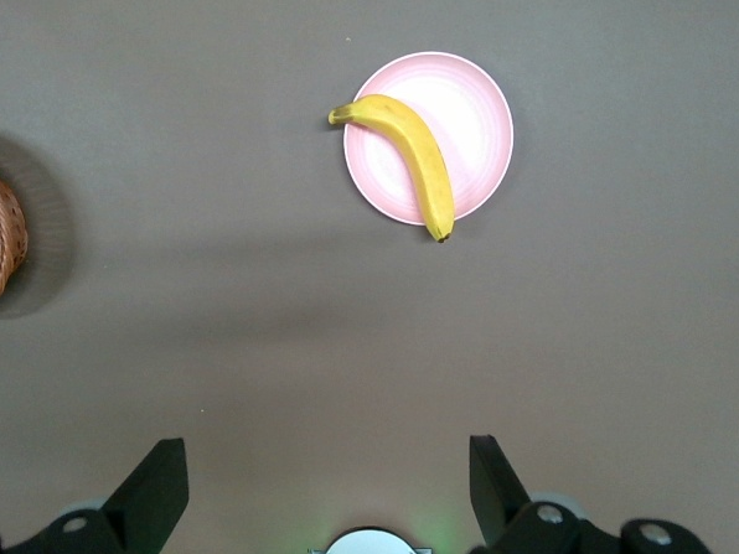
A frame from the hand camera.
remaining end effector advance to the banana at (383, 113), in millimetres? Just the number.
393

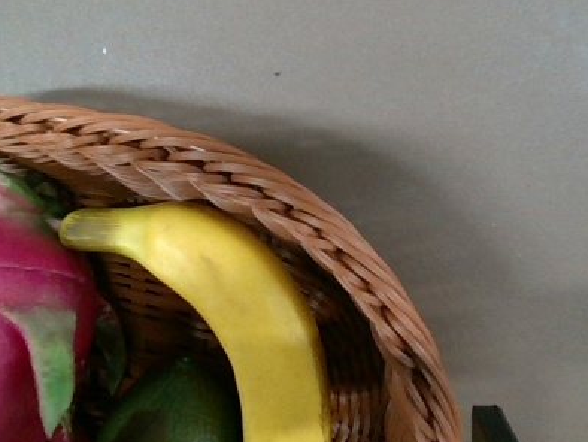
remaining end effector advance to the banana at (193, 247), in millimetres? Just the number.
55

